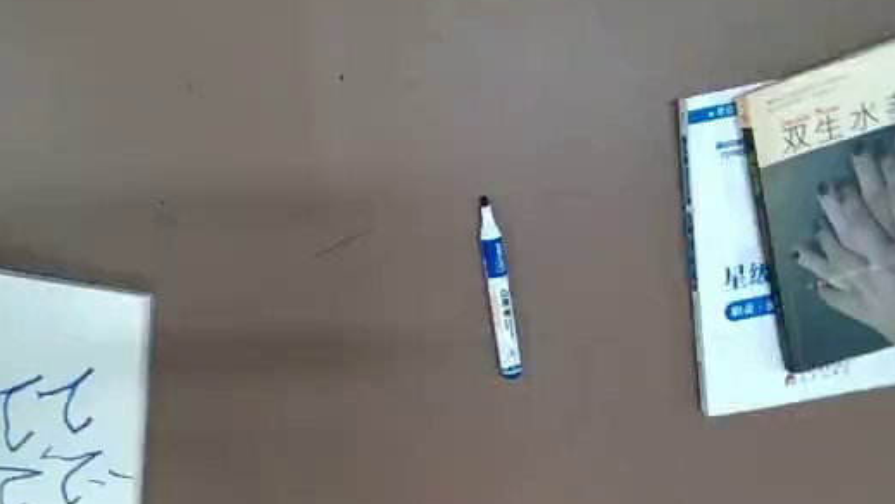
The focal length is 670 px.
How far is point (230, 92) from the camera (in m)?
0.455
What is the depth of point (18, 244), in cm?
48.3
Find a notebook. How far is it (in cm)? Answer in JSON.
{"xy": [742, 373], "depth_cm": 50.7}
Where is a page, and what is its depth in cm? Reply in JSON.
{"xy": [52, 354], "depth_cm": 50.3}
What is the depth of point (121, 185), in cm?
47.2
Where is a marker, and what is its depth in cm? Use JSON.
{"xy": [504, 328], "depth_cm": 49.4}
